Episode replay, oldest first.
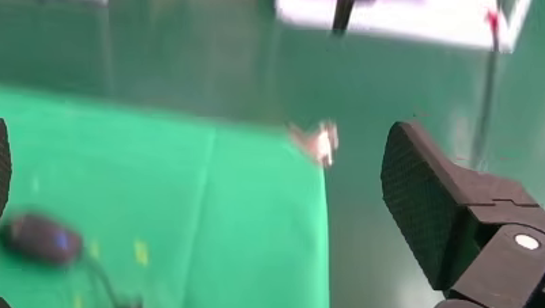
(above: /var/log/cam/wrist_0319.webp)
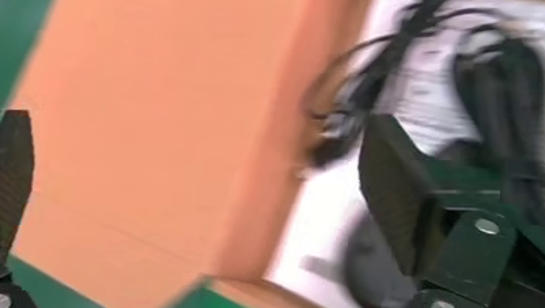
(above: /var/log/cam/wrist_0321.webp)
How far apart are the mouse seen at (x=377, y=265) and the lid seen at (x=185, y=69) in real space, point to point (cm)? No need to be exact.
17 cm.
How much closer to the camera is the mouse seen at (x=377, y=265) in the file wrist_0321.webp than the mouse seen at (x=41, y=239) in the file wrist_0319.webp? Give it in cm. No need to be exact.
26 cm.
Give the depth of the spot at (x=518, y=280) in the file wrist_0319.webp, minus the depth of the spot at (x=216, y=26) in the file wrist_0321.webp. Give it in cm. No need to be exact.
-28 cm.
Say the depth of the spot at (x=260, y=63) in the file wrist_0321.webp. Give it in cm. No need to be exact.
37 cm.
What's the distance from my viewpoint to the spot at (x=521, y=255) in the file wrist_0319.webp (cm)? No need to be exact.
11 cm.
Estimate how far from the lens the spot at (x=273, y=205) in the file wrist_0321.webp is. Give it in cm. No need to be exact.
38 cm.
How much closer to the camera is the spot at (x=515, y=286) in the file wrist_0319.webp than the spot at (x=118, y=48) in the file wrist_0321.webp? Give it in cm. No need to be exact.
32 cm.
